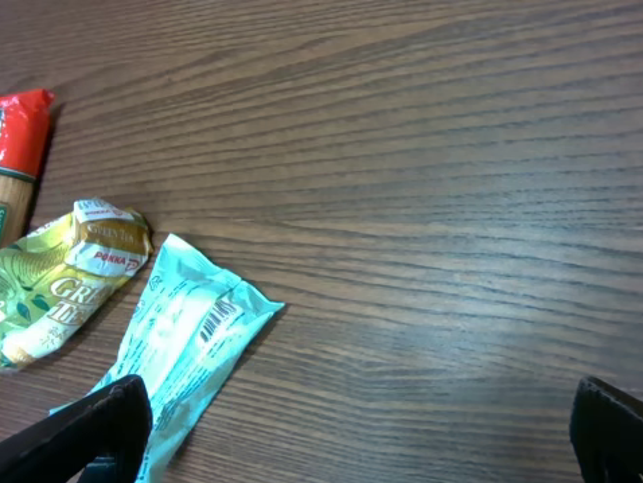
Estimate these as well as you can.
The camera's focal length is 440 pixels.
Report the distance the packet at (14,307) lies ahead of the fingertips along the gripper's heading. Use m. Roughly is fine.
It's 0.14 meters.
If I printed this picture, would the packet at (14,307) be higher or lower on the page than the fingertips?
The packet at (14,307) is higher in the picture.
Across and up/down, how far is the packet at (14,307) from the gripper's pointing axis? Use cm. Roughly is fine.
It's 20 centimeters left and 7 centimeters down in the gripper's frame.
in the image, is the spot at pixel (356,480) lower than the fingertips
Yes.
